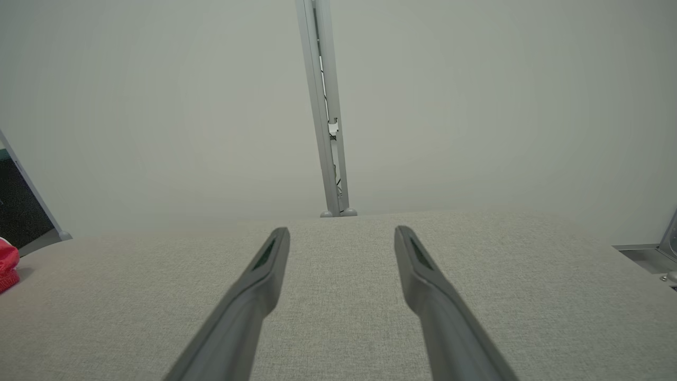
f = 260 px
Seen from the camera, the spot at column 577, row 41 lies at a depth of 21.8 inches.
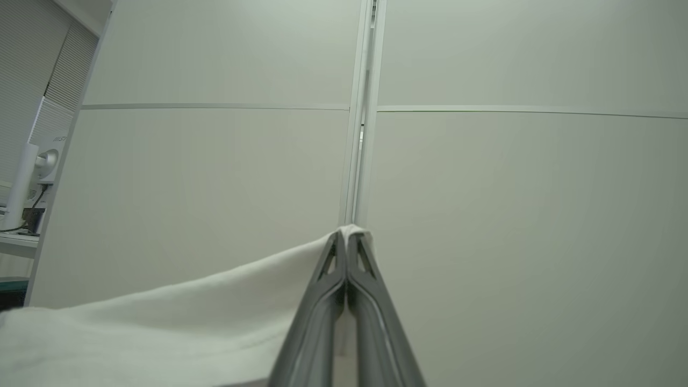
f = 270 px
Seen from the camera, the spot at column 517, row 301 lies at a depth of 23.9 inches.
